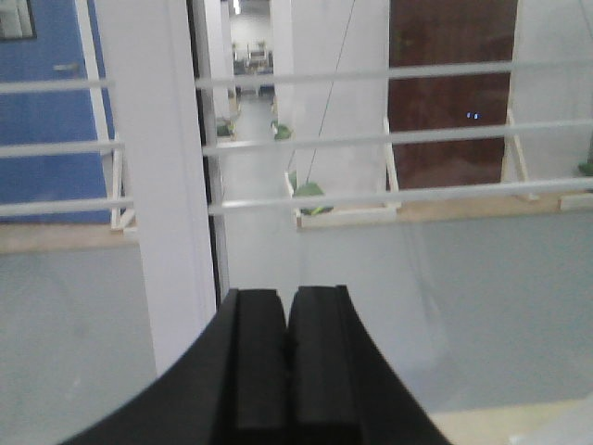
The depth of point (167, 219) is 51 cm.
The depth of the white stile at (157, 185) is 50 cm.
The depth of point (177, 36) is 45 cm.
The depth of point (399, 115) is 49 cm.
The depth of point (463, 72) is 49 cm.
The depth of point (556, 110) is 53 cm.
